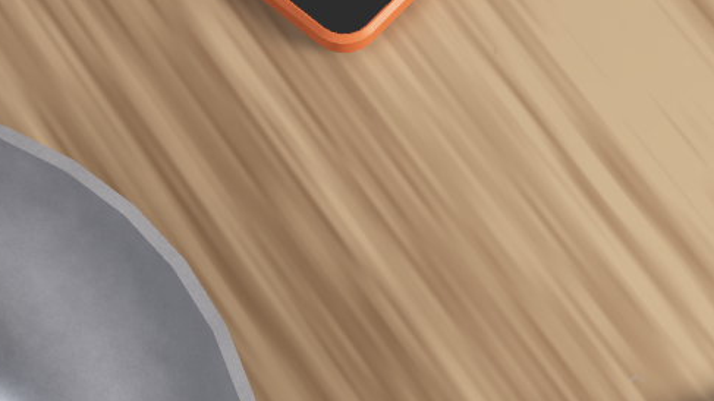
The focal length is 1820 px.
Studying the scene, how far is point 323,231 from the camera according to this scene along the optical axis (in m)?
0.46

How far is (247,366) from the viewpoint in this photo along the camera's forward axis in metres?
0.44

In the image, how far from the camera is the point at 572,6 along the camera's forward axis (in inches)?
19.00

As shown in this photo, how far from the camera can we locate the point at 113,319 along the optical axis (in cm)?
41.1

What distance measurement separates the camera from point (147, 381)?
40.8cm

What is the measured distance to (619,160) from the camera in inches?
18.30

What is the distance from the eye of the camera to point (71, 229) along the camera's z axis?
40.5 centimetres

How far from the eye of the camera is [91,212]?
396mm

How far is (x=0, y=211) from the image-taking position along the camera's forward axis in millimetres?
413
